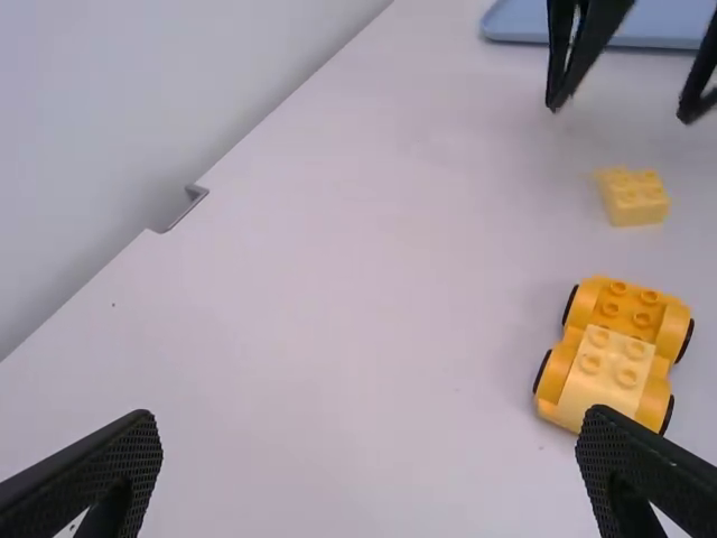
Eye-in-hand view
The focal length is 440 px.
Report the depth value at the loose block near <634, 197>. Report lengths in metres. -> 0.294 m from the camera.
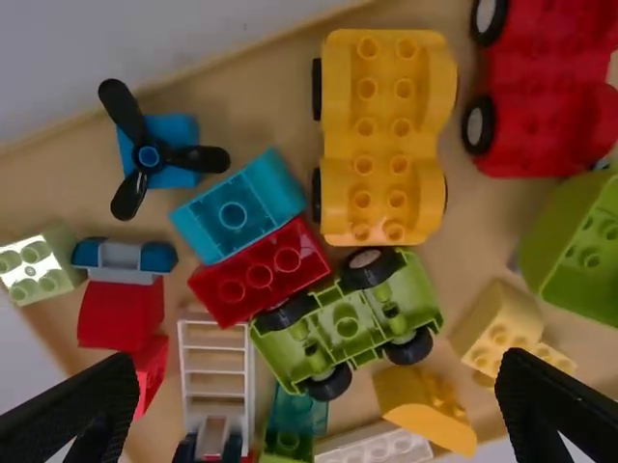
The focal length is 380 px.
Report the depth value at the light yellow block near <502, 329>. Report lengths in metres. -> 0.209 m from the camera.
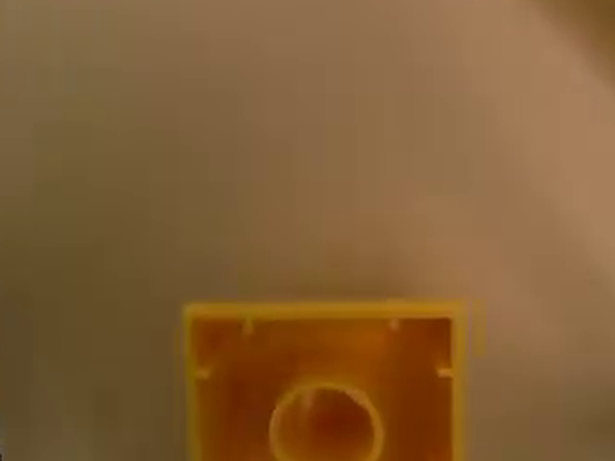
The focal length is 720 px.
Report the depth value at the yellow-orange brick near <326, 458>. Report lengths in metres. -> 0.092 m from the camera.
